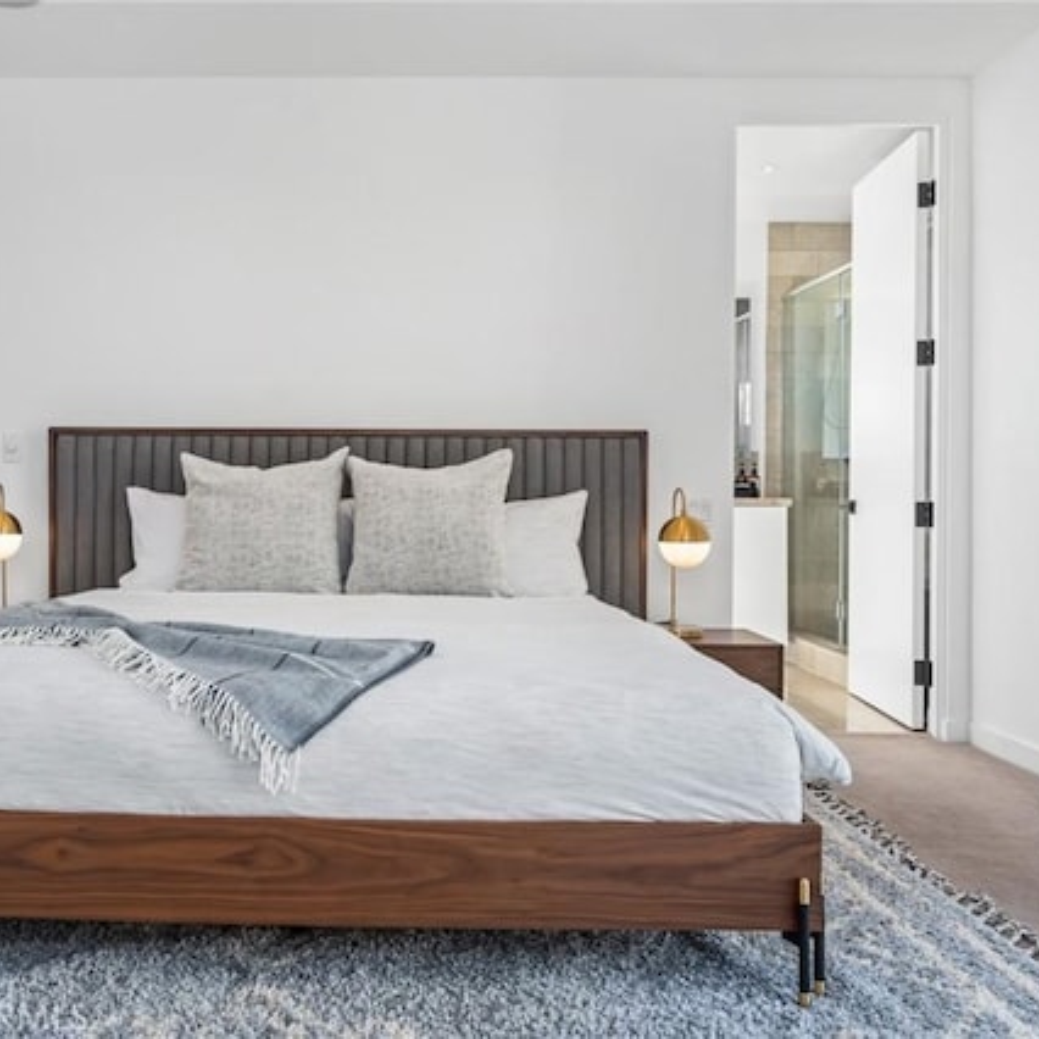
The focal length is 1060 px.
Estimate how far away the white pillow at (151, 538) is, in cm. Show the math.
Edges: (155, 490), (147, 589)
Actual span ≈ 35.0 cm
Span in the image = √((155 − 147)² + (589 − 490)²) = 99 px
Distance = focal length × actual span ÷ span in the image = 1060 × 35.0 ÷ 99 = 374.7 cm
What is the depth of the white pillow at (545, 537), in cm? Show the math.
Edges: (546, 497), (546, 597)
Actual span ≈ 34.7 cm
Span in the image = 597 − 497 = 100 px
Distance = focal length × actual span ÷ span in the image = 1060 × 34.7 ÷ 100 = 367.8 cm
